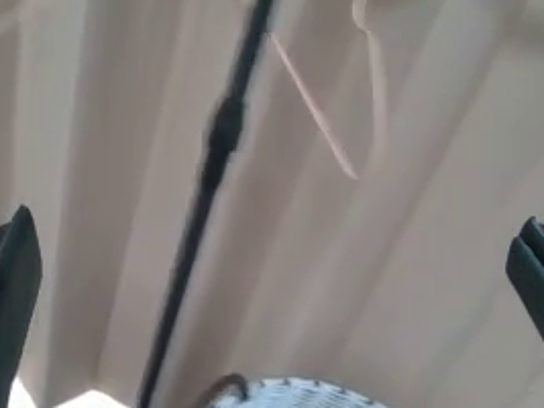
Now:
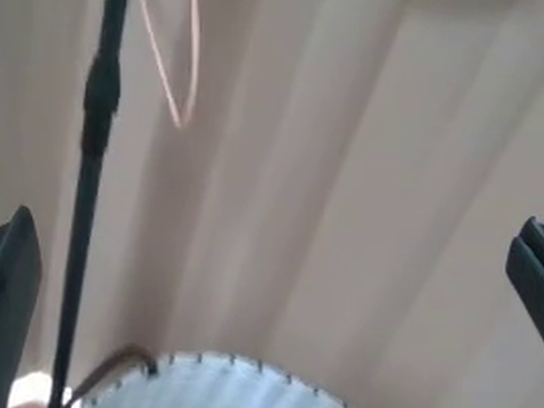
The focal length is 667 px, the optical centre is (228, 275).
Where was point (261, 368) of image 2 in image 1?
[344, 392]
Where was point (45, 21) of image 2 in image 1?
[146, 51]
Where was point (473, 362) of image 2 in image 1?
[539, 383]
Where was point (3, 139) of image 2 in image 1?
[89, 164]
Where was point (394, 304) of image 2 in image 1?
[463, 327]
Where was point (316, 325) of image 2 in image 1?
[384, 346]
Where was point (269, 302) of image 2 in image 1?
[339, 324]
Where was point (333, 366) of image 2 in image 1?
[397, 386]
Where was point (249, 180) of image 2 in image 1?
[333, 207]
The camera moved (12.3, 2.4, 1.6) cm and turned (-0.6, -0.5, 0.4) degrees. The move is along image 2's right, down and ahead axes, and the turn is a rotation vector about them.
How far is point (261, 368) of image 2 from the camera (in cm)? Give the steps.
Match in image 1: (344, 392)
Lens distortion: small
Corrected for the turn = (344, 392) rotated by (0.6, 0.5, -0.4) degrees = (351, 384)
Disparity in x = 351 - 261 = 90 px
Pixels from centre = 351 - 228 = 123 px
Depth = (focal length * move right - pixels from centre * move ahead) / disparity = (667 * 12.3 - 123 * 1.6) / 90 = (8204.1 - 196.8) / 90 = 8007.3 / 90 = 89.0 cm
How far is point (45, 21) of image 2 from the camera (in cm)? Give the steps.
Match in image 1: (146, 51)
Lens distortion: small
Corrected for the turn = (146, 51) rotated by (0.6, 0.5, -0.4) degrees = (150, 44)
Disparity in x = 150 - 45 = 105 px
Pixels from centre = 150 - 228 = -78 px
Depth = (focal length * move right - pixels from centre * move ahead) / disparity = (667 * 12.3 - (-78) * 1.6) / 105 = (8204.1 - (-124.8)) / 105 = 8328.9 / 105 = 79.3 cm
